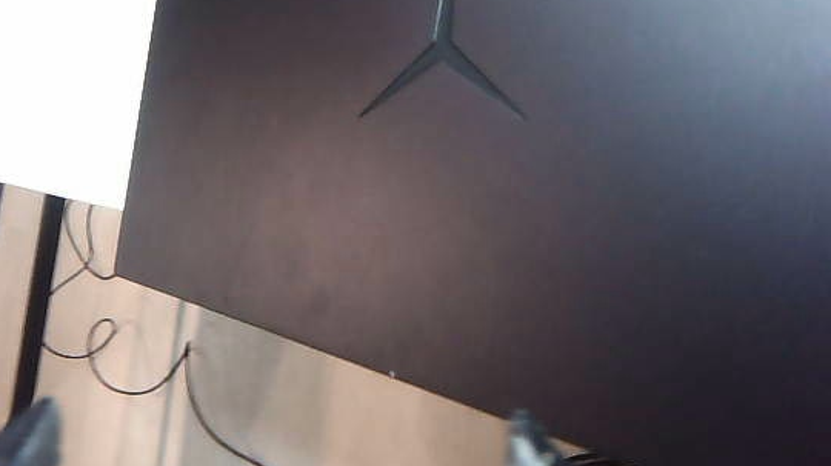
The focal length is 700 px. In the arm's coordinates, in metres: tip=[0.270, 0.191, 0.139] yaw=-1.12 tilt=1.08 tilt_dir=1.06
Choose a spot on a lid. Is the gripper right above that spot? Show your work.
Lid: at (585, 76)
Spot straight below the gripper: (617, 380)
Offset right in the image ≈ -0.001 m
Offset up in the image ≈ 0.072 m
Image right, in the arm's axes = (cos(yaw), sin(yaw)) = (cos(-1.12), sin(-1.12)) = (0.436, -0.900)
Image up, in the arm's axes = (-sin(yaw), cos(yaw)) = (0.900, 0.436)
Move = offset right · image right + offset up · image up = -0.001 · (0.436, -0.900) + 0.072 · (0.900, 0.436) = (0.064, 0.032) m
Goal = tip + move = (0.270, 0.191) + (0.064, 0.032) = (0.334, 0.223) m
Distance to move = √(0.064² + 0.032²) = 0.072 m
Lined up (within 0.02 m)? 0.072 ≥ 0.02, so no
